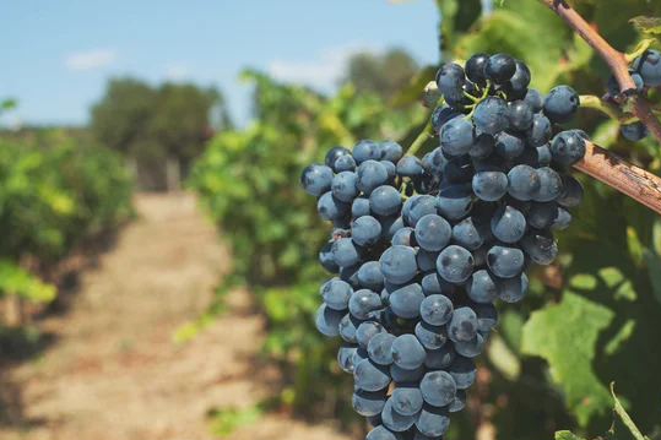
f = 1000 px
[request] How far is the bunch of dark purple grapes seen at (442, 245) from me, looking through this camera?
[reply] 44 cm
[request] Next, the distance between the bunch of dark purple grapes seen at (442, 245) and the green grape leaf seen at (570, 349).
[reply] 19 cm
